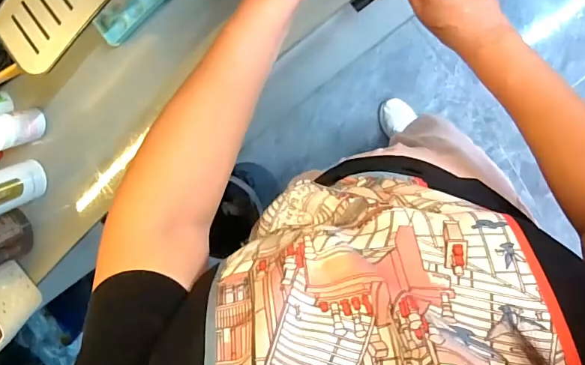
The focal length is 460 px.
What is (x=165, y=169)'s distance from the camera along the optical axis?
1.110 feet

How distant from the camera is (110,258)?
0.316m

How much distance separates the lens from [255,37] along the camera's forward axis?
14.30 inches

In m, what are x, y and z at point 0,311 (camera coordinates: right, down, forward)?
(-0.423, 0.181, 0.551)

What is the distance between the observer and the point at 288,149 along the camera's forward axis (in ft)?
4.603

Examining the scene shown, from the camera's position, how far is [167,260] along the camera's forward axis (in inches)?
12.50

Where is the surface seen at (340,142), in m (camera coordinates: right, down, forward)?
(0.140, -0.119, 1.349)

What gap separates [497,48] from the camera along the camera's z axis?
38.5 centimetres

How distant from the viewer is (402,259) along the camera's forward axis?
273mm

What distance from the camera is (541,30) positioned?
112.1 cm

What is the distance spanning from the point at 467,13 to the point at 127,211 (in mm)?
343

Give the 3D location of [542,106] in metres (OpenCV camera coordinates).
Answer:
(0.214, -0.068, 0.351)

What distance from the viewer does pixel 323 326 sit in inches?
9.64
